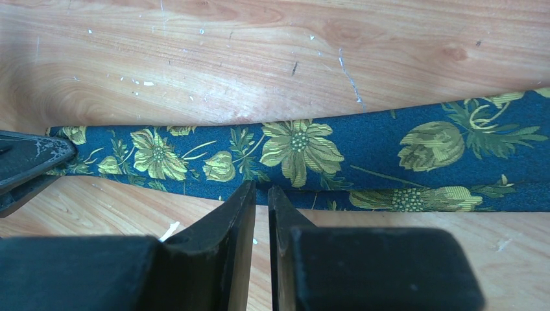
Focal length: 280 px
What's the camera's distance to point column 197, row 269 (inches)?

Approx. 1.9 inches.

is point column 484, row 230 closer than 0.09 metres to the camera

No.

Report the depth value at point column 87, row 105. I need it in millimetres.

Approx. 218 millimetres.

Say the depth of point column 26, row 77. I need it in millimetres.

Approx. 248 millimetres.

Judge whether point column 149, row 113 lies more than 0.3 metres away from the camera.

No.

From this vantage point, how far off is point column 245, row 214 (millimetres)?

Approx. 111 millimetres.

